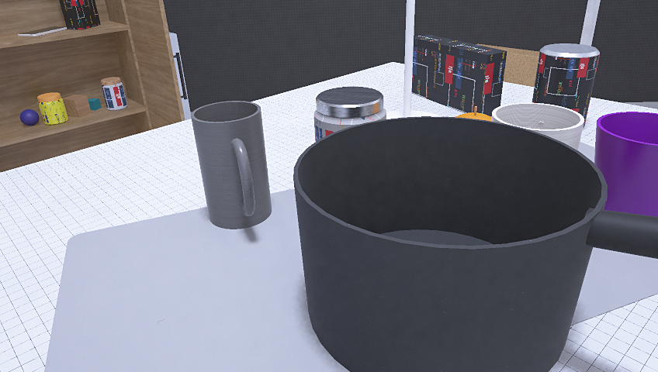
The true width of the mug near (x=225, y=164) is 0.06 m.
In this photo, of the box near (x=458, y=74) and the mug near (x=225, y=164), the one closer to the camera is the mug.
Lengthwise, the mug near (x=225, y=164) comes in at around 0.13 m.
